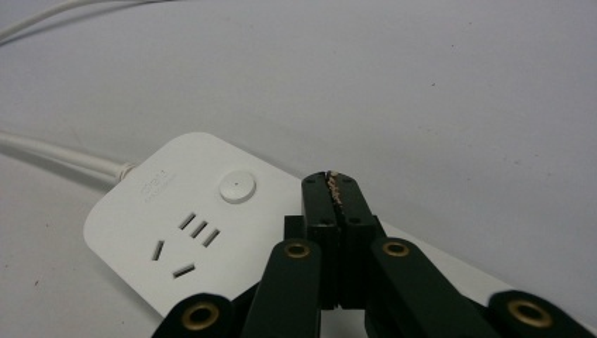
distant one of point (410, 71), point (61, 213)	Point (410, 71).
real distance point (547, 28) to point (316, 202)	26.2 cm.
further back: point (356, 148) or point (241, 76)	Point (241, 76).
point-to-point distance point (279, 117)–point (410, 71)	9.8 cm.
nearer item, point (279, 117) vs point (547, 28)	Point (279, 117).
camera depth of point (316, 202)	8.5 cm.
